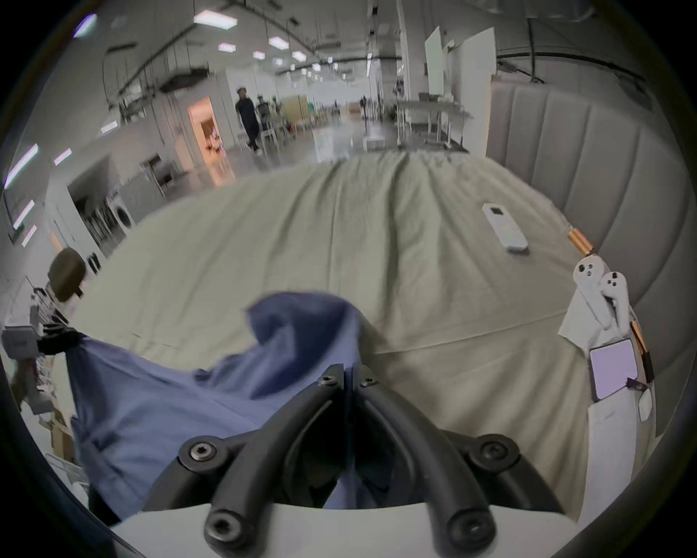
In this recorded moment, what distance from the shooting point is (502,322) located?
0.200m

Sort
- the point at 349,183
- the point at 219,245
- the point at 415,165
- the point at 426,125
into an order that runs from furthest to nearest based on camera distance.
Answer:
the point at 426,125, the point at 415,165, the point at 349,183, the point at 219,245

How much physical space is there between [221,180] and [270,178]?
3.291 m

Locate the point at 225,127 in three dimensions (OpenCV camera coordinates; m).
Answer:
(-3.922, -4.834, 4.623)

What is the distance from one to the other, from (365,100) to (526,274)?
23.300 ft

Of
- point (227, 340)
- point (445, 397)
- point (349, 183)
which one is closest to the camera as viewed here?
point (445, 397)

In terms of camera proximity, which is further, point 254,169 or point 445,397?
point 254,169

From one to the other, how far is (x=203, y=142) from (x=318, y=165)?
7566 millimetres

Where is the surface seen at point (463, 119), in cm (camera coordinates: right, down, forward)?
(166.5, -231.9, 208.5)

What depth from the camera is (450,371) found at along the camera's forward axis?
0.178 m

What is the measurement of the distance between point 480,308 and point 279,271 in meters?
0.287

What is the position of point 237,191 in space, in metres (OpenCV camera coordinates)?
(-0.394, -0.311, 0.622)

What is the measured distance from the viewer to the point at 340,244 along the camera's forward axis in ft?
1.078

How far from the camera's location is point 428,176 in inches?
19.38

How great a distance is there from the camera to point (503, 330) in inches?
7.63

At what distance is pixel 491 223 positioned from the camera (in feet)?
1.057

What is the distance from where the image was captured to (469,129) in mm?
1986

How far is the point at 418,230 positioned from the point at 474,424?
0.960 ft

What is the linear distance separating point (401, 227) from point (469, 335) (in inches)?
8.30

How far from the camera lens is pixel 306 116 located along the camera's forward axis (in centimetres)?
503.7

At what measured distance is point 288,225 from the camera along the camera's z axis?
0.393m

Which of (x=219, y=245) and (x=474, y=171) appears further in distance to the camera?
(x=474, y=171)

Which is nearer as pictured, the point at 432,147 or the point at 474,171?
the point at 474,171
